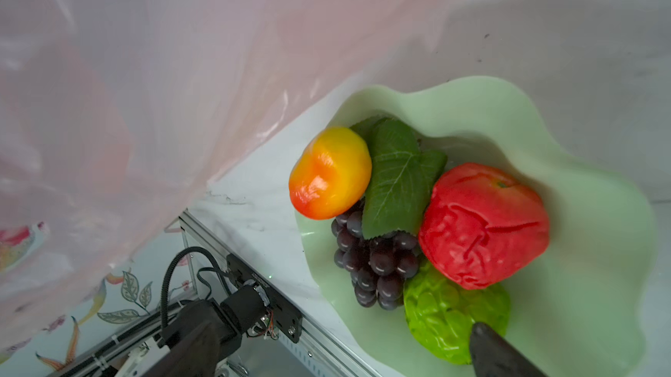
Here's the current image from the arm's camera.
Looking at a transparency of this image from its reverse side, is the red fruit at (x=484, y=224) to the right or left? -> Left
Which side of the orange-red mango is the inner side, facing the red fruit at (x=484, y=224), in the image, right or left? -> Right
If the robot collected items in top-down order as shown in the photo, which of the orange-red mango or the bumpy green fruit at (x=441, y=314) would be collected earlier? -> The orange-red mango
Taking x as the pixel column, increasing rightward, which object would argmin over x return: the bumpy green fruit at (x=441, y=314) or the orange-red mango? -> The orange-red mango
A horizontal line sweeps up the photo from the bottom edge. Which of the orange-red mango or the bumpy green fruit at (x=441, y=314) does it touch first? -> The bumpy green fruit
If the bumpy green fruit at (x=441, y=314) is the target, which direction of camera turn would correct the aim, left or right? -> Right
